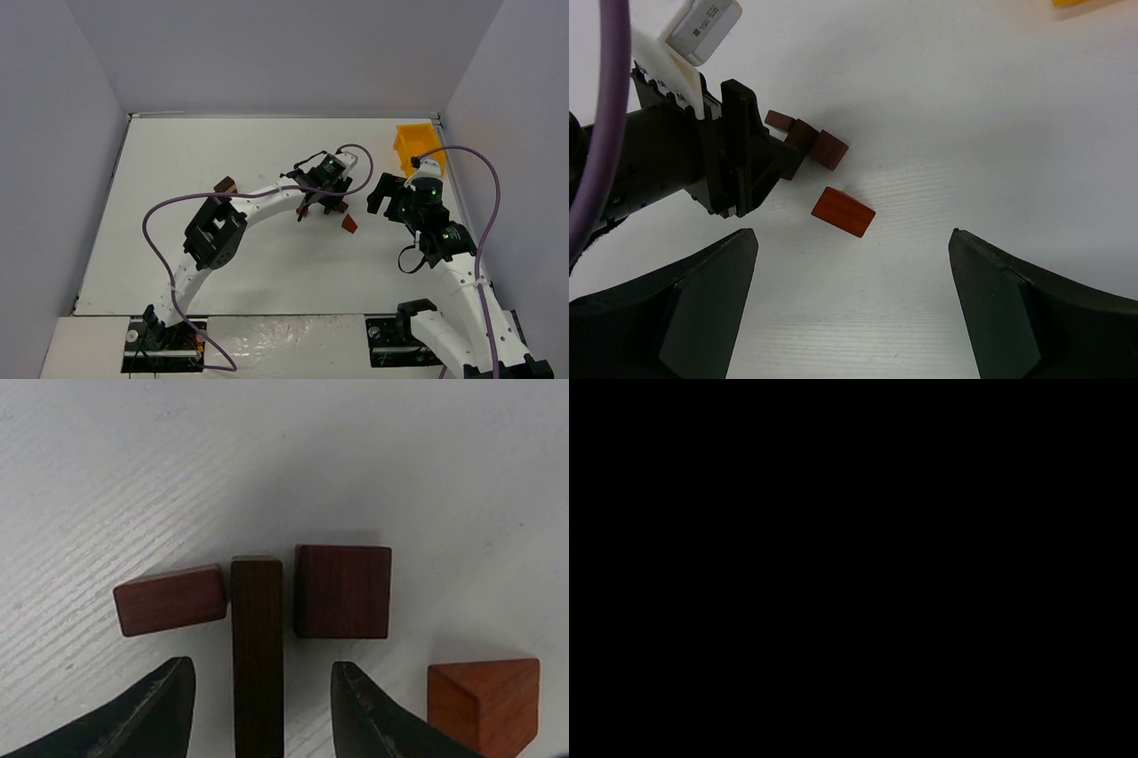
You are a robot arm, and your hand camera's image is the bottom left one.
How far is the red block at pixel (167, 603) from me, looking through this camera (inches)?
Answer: 6.1 in.
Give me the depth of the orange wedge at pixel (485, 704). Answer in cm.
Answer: 15.9 cm.
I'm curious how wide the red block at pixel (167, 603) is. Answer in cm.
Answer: 1.5 cm.
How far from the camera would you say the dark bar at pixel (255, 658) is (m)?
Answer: 0.158 m.
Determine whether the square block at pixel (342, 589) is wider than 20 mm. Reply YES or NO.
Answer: YES.
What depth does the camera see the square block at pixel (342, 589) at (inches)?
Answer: 6.8 in.
